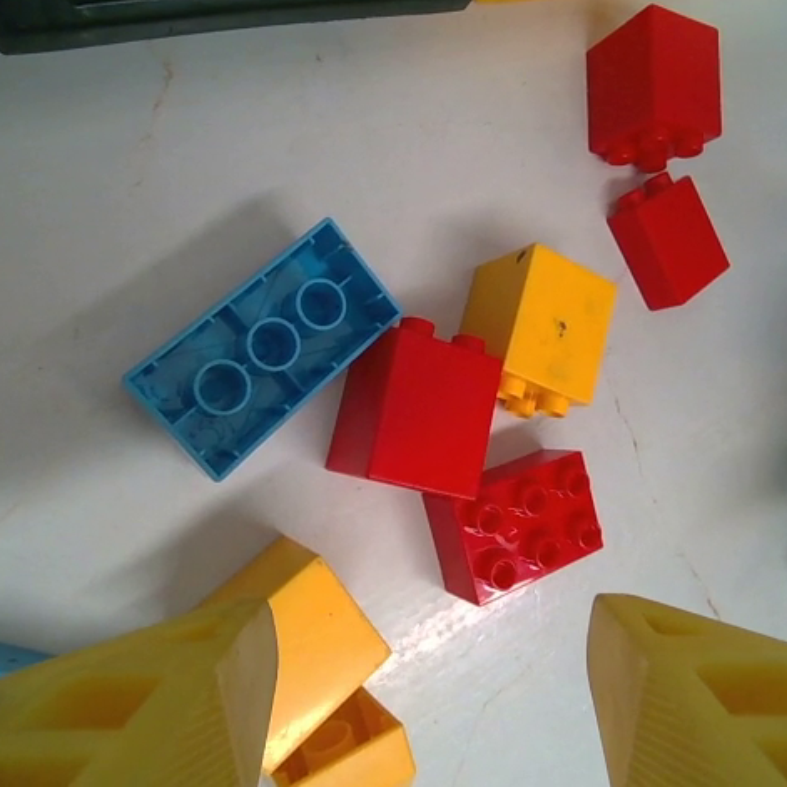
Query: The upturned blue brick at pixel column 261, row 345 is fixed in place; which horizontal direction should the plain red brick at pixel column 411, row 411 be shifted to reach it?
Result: Left
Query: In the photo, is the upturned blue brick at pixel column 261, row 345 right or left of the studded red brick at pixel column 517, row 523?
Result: Left
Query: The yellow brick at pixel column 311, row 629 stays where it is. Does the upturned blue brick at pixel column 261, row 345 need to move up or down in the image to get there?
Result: Down
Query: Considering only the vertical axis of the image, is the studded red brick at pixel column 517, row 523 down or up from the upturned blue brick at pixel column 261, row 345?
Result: Down
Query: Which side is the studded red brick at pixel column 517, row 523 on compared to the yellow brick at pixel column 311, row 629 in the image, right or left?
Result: Right
